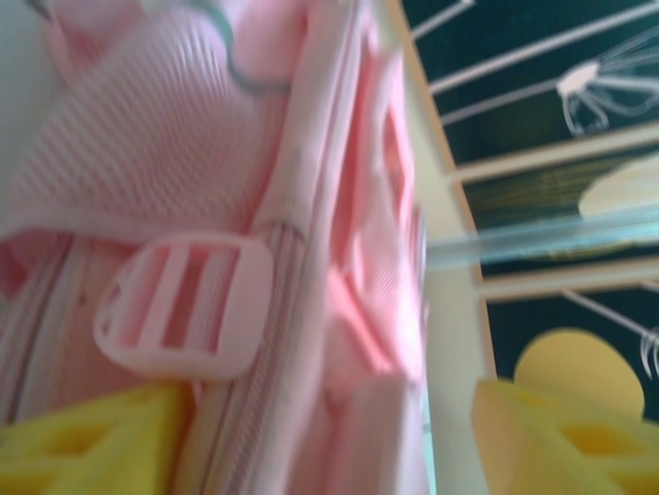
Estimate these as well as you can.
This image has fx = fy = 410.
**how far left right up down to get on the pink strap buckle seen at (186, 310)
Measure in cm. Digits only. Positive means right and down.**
-3, -2

